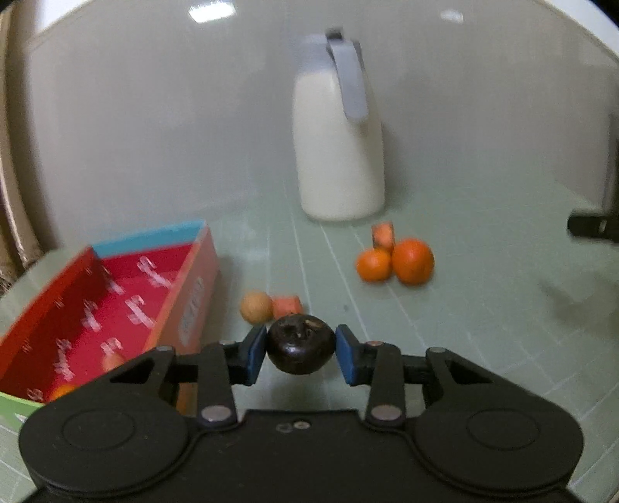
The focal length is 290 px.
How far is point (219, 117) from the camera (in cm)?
46.0
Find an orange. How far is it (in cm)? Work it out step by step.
Position in the image: (413, 259)
Edges: (413, 238), (413, 284)
Size in pixels = 284 − 238 = 46 px
True size ≈ 4.1 cm
Distance = focal length × true size / size in pixels = 290 × 4.1 / 46 = 25.8 cm
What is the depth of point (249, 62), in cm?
41.8
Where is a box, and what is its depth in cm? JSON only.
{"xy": [138, 292], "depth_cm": 28.8}
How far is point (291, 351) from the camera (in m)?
0.13
